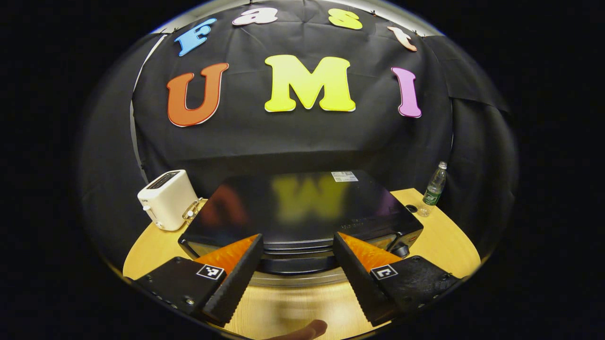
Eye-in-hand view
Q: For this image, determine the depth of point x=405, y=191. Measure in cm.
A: 52.1
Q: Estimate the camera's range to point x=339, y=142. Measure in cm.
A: 50.2
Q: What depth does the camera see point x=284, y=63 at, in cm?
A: 39.6
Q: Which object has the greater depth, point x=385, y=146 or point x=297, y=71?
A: point x=385, y=146
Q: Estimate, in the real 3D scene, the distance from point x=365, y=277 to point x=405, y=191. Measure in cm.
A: 61.1
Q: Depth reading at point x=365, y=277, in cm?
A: 6.3
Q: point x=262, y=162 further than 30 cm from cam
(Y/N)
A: Y
